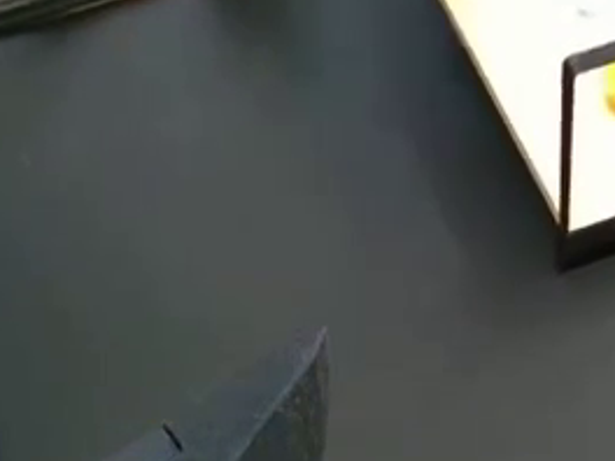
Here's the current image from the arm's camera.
Operator: If you stretched a string from the spot at (x=313, y=364) straight to the spot at (x=138, y=187), how long would it be (centimetres)?
Robot: Straight line: 50.9 cm.
Operator: If you stretched a string from the spot at (x=399, y=115) straight to the spot at (x=467, y=436), how long would it be (centimetres)?
Robot: Straight line: 25.2 cm.
Operator: If you stretched a string from the spot at (x=273, y=43) straight to the spot at (x=609, y=105), how long would it be (centimetres)?
Robot: Straight line: 29.4 cm.
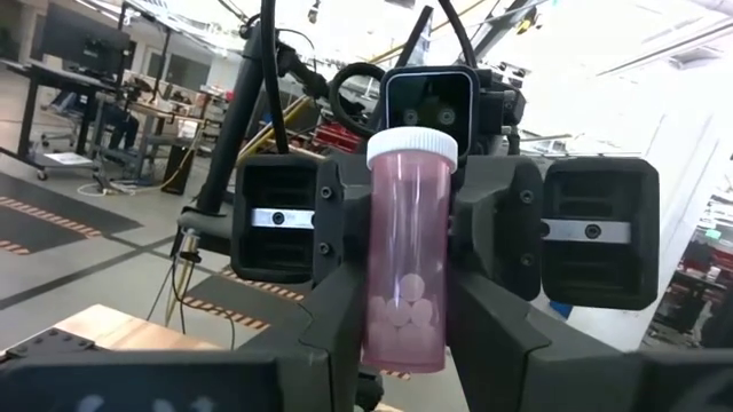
Operator: If you stretched a string from the spot at (x=100, y=373) straight to the spot at (x=12, y=214), how long would it be (centimetres)?
Robot: Straight line: 330.9 cm.
Operator: If you stretched a string from the spot at (x=675, y=44) straight to the spot at (x=540, y=319), how long would it be (centimetres)?
Robot: Straight line: 395.7 cm.
Operator: If you stretched a string from the spot at (x=710, y=58) straight to the spot at (x=41, y=56), how long would it be (centimetres)?
Robot: Straight line: 557.3 cm.
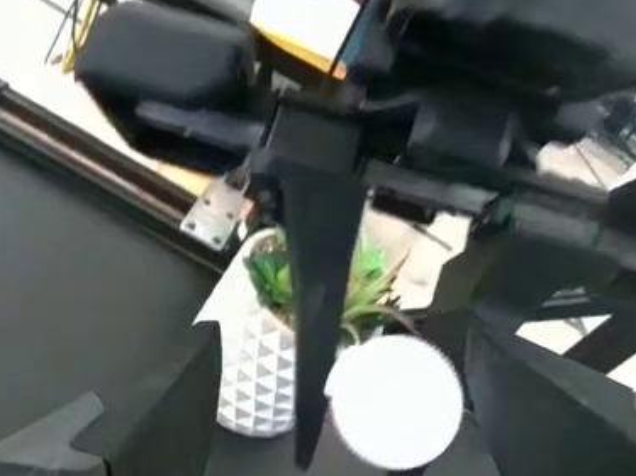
Operator: If you stretched a string from the spot at (x=207, y=200) straight to the spot at (x=608, y=12), how long would it be (centimetres)?
Robot: Straight line: 55.2 cm.
Operator: If you stretched a string from the spot at (x=601, y=102) straight to the spot at (x=21, y=442), how long would it be (centimetres)?
Robot: Straight line: 13.6 cm.
Operator: If you stretched a string from the spot at (x=107, y=182) straight to the spot at (x=126, y=461), how long would it be (centimetres)?
Robot: Straight line: 53.8 cm.
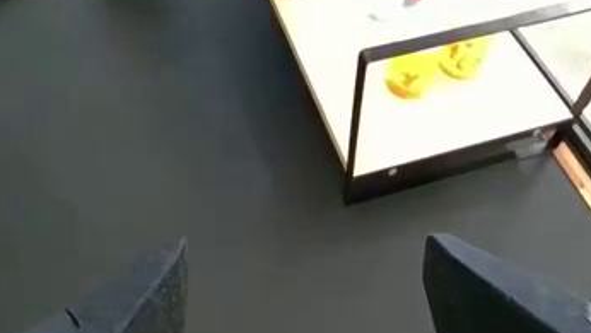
Operator: If you stretched a string from the spot at (x=166, y=99) straight to the spot at (x=364, y=212), how long would it be (centimetres)?
Robot: Straight line: 22.9 cm.
Operator: If you stretched a string from the spot at (x=185, y=93) straight to the spot at (x=491, y=24), how long would it be (centimetres)?
Robot: Straight line: 31.5 cm.
Operator: If you stretched a string from the spot at (x=453, y=122) straight to the spot at (x=55, y=255), how long would it be (centimetres)?
Robot: Straight line: 35.6 cm.
